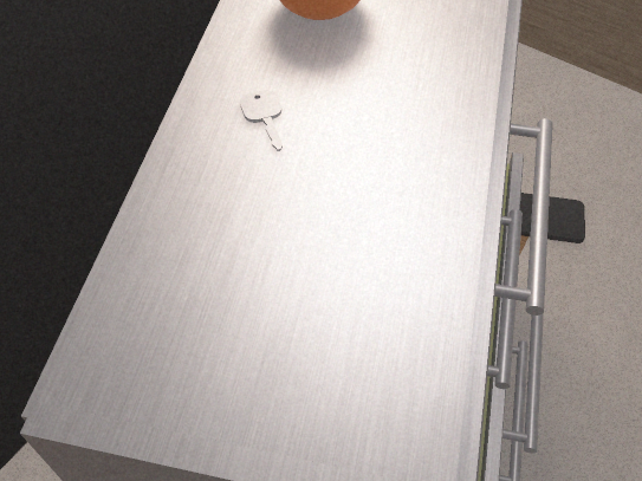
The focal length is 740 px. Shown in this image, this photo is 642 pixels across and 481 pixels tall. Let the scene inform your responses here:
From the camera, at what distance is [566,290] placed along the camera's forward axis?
917 mm

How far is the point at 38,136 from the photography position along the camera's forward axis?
3.382ft

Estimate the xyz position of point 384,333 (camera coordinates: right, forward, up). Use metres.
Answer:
(0.033, 0.379, -0.048)

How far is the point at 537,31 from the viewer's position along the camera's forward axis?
265.1cm

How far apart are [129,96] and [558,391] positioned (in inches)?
29.67

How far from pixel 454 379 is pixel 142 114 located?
941mm

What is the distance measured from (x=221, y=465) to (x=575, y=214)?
75.2 centimetres

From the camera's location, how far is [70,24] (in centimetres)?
98.0

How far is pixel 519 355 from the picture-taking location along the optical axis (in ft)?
2.600

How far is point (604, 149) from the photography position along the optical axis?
1053 millimetres

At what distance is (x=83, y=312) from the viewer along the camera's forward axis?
38.8 cm

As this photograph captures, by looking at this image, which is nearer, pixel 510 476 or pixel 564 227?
pixel 510 476

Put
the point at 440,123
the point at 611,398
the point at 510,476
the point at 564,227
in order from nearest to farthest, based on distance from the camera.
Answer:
the point at 440,123 → the point at 510,476 → the point at 611,398 → the point at 564,227

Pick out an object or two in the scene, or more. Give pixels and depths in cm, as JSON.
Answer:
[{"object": "key", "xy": [263, 112], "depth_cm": 46.9}]

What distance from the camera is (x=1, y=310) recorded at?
1.145 meters

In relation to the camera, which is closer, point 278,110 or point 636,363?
point 278,110

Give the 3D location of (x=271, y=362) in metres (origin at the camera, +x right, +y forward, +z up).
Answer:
(-0.025, 0.370, -0.061)

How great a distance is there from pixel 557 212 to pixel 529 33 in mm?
1857
